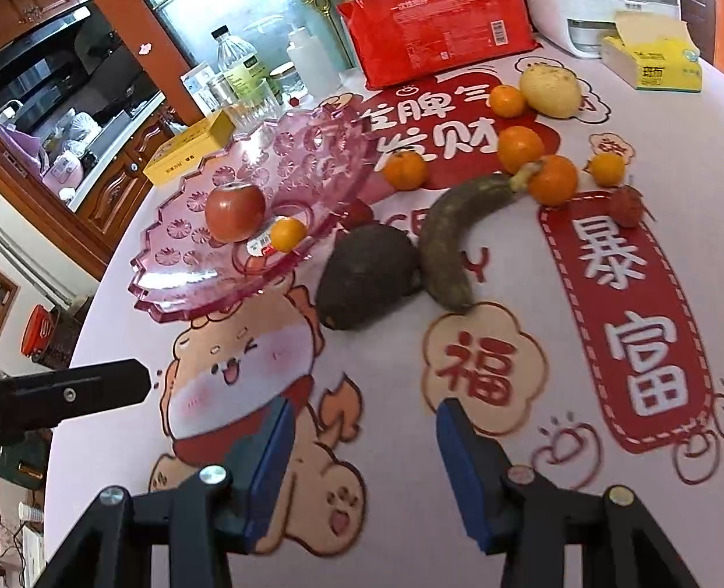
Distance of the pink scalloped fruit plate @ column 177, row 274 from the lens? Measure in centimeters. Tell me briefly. Looks like 32.8 cm.
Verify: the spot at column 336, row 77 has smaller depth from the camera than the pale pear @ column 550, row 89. No.
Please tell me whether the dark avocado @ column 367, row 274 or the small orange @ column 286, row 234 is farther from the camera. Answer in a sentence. The small orange is further away.
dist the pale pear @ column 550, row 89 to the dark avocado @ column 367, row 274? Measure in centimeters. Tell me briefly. Roughly 28.2 cm.
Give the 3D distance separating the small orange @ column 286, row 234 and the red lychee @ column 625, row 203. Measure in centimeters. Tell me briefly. About 28.4 cm.
